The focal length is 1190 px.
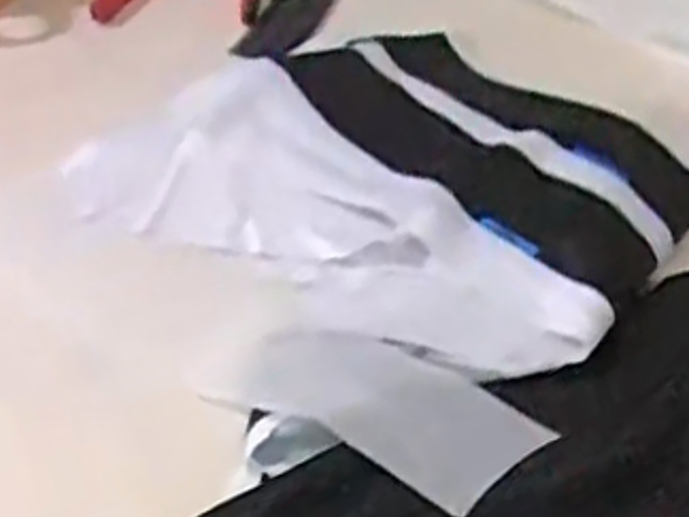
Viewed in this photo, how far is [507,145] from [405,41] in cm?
14.8

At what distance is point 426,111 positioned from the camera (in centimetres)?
63.2

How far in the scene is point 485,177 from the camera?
60.1 cm

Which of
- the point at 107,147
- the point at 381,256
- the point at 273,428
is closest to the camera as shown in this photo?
the point at 273,428

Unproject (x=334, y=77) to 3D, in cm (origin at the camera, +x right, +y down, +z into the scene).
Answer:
(-0.5, -10.4, 69.9)

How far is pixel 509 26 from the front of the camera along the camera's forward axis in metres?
0.72

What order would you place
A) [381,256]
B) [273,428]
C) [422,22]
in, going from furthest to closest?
1. [422,22]
2. [381,256]
3. [273,428]

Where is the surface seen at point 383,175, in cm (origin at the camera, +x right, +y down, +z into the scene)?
(2.0, -4.2, 60.3)

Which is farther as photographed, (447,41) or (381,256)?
(447,41)

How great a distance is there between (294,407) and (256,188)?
0.543 feet

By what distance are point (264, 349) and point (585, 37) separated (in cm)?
29.1

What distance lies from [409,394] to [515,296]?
2.77 inches

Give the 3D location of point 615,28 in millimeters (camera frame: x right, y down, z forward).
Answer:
(157, -132, 691)

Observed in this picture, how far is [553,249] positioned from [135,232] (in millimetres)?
221

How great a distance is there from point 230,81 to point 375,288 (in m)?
0.18

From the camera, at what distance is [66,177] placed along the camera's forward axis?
0.68 metres

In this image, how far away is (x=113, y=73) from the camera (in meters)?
0.75

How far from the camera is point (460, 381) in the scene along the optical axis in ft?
1.65

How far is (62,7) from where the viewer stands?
824 mm

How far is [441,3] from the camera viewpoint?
0.76 m

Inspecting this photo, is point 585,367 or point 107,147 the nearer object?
point 585,367

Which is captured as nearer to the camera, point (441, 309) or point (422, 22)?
point (441, 309)

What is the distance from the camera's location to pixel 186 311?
0.59m
